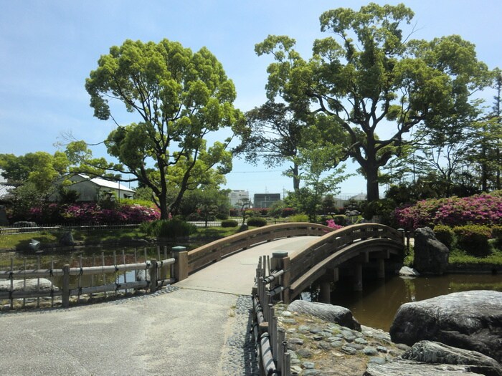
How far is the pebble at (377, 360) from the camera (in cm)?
561.7
